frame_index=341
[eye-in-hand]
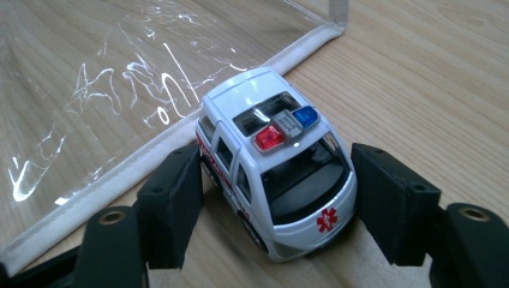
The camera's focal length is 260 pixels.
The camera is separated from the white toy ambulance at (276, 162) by 0.07 m.
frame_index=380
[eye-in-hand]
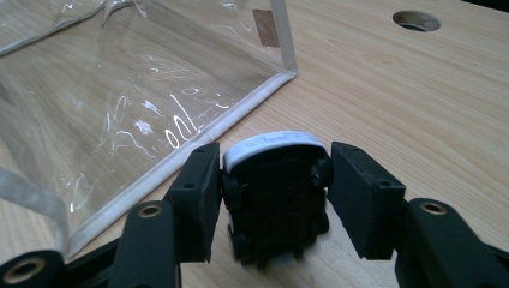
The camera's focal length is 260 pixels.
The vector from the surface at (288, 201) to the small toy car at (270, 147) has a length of 0.02 m.
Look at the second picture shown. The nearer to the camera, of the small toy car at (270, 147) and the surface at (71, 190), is the small toy car at (270, 147).
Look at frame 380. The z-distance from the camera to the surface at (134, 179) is 0.16 m.
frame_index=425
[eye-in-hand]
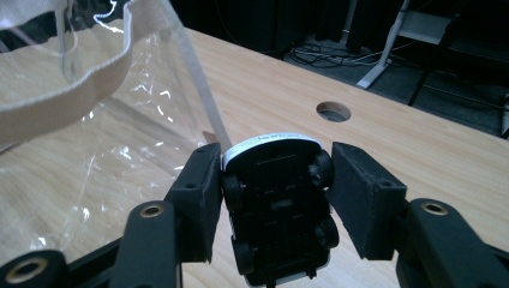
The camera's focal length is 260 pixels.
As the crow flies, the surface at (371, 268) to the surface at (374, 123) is 0.20 m.
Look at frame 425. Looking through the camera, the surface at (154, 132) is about 0.33 m away.
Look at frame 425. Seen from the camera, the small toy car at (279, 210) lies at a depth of 0.09 m.
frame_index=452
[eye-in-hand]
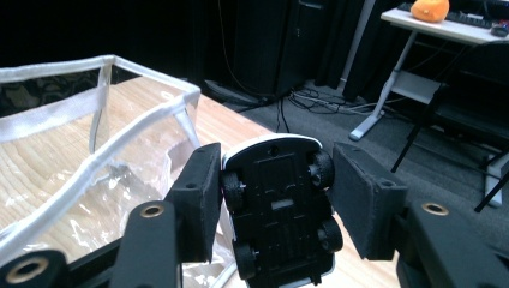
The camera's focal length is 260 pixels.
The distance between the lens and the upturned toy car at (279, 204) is 0.09 m.
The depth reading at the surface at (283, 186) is 0.09 m.
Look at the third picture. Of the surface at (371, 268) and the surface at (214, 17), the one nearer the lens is the surface at (371, 268).
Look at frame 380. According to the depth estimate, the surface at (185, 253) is 0.07 m from the camera.
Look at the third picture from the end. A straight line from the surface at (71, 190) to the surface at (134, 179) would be 0.04 m long.
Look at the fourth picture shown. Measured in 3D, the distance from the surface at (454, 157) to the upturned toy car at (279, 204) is 1.92 m.
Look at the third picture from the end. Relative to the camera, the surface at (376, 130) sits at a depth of 0.19 m.
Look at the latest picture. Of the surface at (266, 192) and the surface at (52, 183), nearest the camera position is the surface at (266, 192).
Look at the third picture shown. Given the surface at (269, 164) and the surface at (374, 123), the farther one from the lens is the surface at (374, 123).
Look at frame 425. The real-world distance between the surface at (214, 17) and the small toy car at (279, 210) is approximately 1.65 m.
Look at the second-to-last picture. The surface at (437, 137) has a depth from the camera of 0.34 m.
